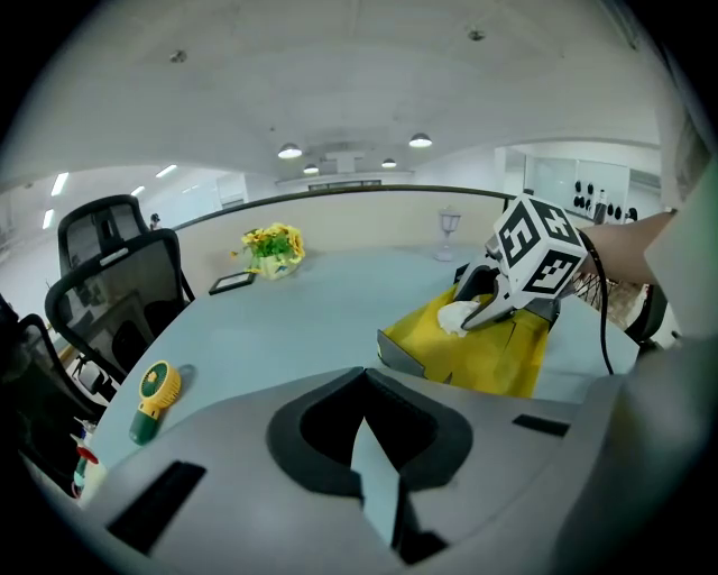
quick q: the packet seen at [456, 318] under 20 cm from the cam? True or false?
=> False
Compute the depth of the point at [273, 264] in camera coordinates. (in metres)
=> It's roughly 0.475 m from the lens.
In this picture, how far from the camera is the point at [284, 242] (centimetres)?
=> 48.8 cm, roughly.
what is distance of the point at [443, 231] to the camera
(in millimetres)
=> I'd estimate 574 mm.
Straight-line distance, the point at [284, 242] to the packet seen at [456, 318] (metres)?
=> It's about 0.497 m.
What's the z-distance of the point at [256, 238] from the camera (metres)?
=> Close to 0.470 m.
